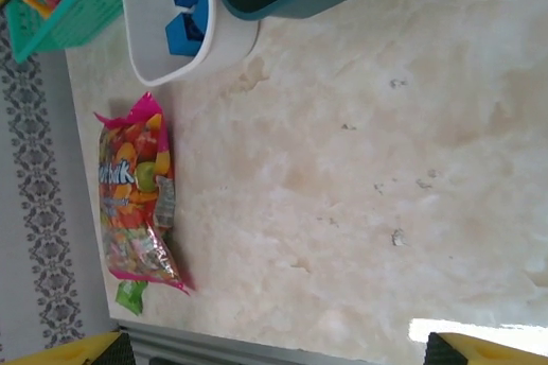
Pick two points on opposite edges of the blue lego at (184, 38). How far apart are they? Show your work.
True span ≈ 4.4 cm
Edges: (184, 13), (184, 55)
Span in the image = 55 - 13 = 42 px
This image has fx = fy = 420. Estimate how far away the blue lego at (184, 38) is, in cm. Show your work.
Depth = focal length × true span / span in the image = 420 × 4.4 / 42 = 44.0 cm
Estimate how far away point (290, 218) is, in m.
0.398
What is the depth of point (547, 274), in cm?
24.5
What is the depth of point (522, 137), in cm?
24.6
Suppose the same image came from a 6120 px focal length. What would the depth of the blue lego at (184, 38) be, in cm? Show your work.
Depth = focal length × true span / span in the image = 6120 × 4.4 / 42 = 641.1 cm
